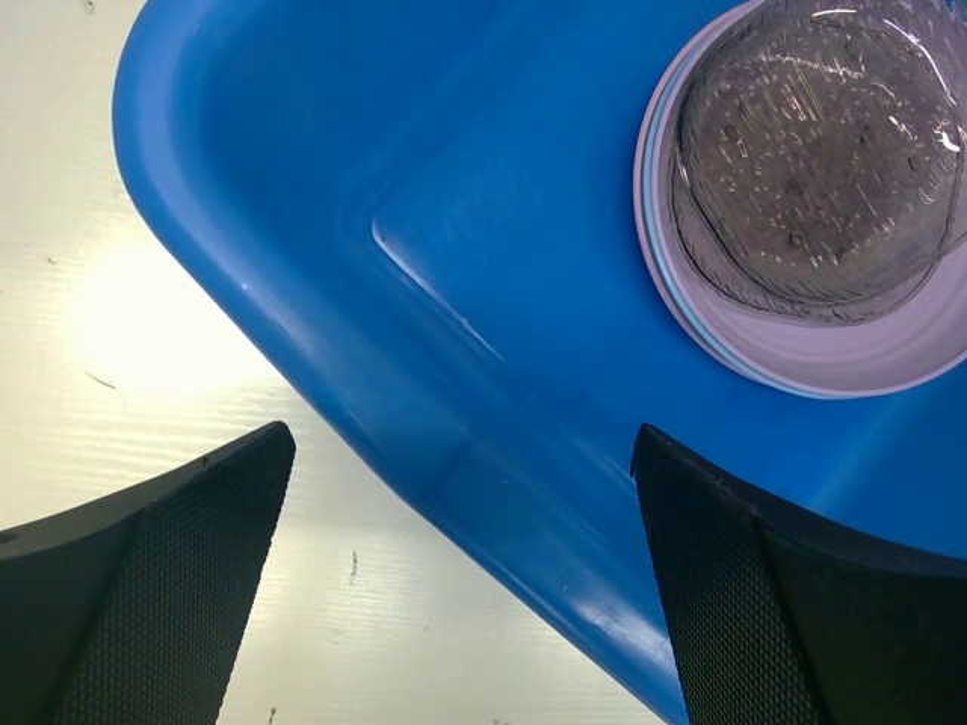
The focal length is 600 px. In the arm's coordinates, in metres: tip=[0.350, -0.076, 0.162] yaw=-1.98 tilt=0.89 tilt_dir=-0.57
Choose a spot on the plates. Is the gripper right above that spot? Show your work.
Plates: pixel (925, 336)
Where the gripper would land: (455, 431)
Error right in the image ≈ 0.251 m
Error up in the image ≈ 0.034 m
Image right, in the arm's axes = (cos(yaw), sin(yaw)) = (cos(-1.98), sin(-1.98)) = (-0.398, -0.917)
Image up, in the arm's axes = (-sin(yaw), cos(yaw)) = (0.917, -0.398)
Move = error right · image right + error up · image up = 0.251 · (-0.398, -0.917) + 0.034 · (0.917, -0.398) = (-0.069, -0.244) m
New position = tip + move = (0.350, -0.076) + (-0.069, -0.244) = (0.281, -0.320) m
Length of the move = √((-0.069)² + (-0.244)²) = 0.254 m
Lined up (within 0.02 m)? 0.254 ≥ 0.02, so no
